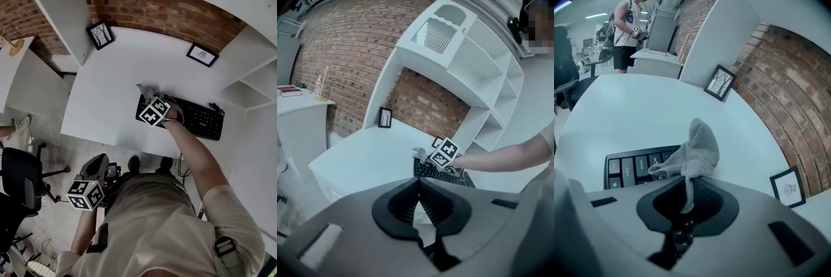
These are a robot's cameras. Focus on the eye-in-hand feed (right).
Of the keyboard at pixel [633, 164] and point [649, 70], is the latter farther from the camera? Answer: yes
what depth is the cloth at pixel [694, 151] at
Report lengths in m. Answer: Depth: 0.113 m.
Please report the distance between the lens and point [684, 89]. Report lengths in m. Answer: Roughly 0.310 m.
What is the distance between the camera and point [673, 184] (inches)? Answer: Close to 3.2 in.
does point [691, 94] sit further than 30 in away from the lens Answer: no
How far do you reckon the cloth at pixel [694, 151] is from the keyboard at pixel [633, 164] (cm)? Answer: About 8.7 cm apart.
